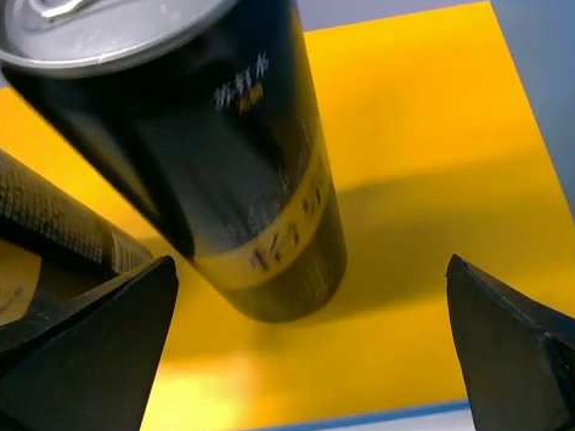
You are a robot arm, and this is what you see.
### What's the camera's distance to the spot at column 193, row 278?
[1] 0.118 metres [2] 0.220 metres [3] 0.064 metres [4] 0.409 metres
2

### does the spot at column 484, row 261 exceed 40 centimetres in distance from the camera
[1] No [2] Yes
1

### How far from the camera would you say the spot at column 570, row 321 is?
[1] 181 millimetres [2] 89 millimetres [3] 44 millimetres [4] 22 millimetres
2

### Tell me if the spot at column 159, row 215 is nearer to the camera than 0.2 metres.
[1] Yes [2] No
1

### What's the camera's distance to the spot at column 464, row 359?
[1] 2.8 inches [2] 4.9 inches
2

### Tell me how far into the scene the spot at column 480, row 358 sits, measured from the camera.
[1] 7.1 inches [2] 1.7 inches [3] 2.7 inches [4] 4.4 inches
4

